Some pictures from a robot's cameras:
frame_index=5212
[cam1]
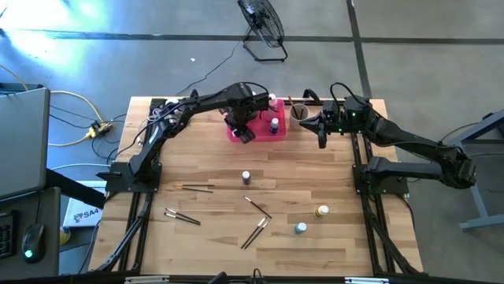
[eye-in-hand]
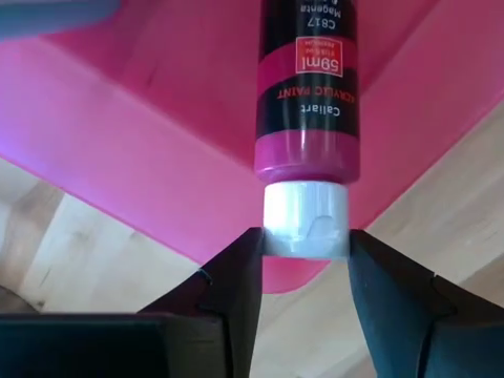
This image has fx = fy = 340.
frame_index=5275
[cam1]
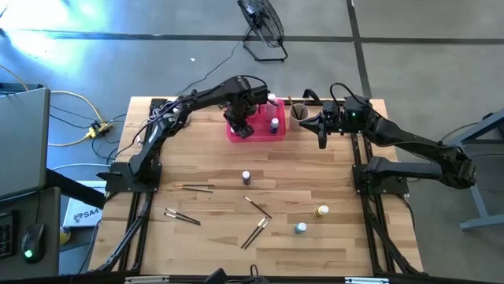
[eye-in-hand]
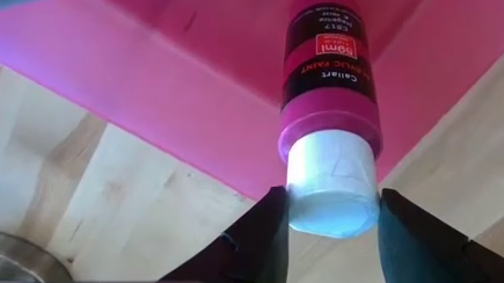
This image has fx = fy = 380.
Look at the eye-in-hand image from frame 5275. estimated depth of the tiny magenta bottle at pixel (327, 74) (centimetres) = 12
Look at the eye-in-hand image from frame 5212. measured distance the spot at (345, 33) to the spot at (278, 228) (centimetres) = 6
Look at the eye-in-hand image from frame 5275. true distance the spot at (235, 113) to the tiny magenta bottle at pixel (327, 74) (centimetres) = 7
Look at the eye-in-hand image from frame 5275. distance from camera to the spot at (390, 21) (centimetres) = 17
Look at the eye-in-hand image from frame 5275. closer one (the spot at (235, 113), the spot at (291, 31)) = spot at (291, 31)
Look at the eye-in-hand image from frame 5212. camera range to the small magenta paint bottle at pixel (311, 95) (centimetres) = 10
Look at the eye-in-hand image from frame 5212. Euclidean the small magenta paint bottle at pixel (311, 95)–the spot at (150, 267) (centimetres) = 17
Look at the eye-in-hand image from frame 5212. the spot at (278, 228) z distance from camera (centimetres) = 10
